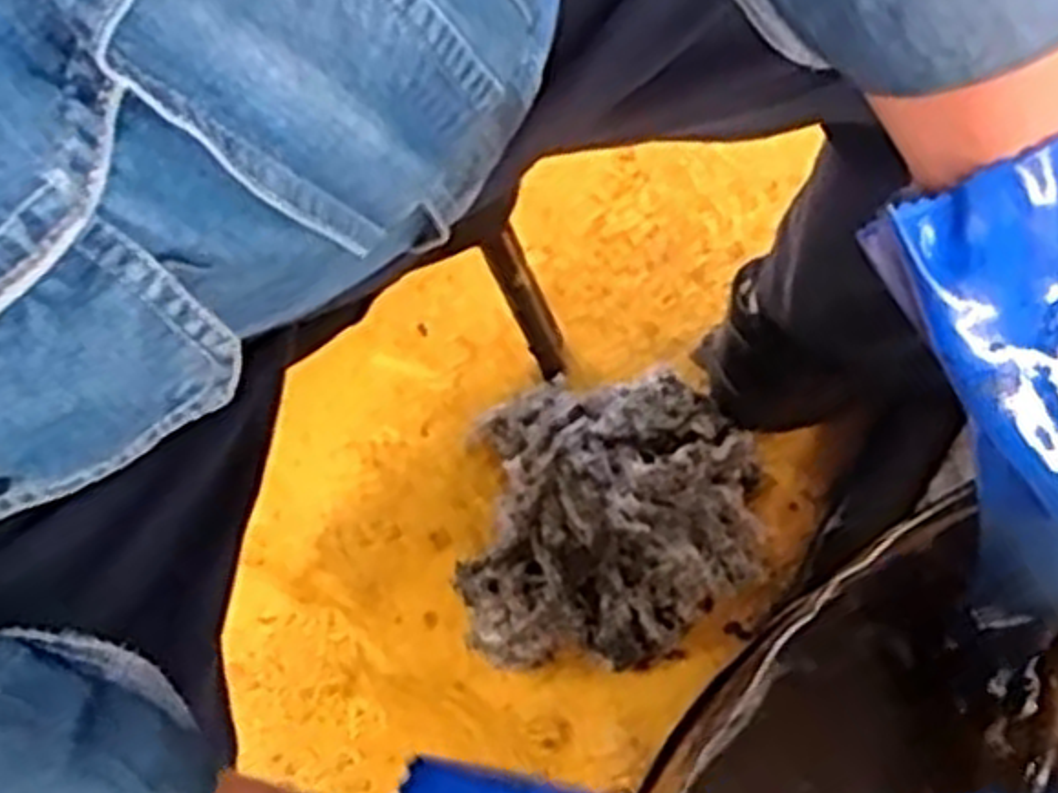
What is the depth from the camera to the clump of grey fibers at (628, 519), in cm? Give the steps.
Edge pixels: (457, 569), (765, 567)
True size parallel to the image plane ≈ 20.0 cm
Apparent size = sqrt((765 - 457)^2 + (569 - 567)^2) = 308 px
Focal length ≈ 1210 px
Depth = focal length * true size / apparent size = 1210 * 20.0 / 308 = 78.6 cm
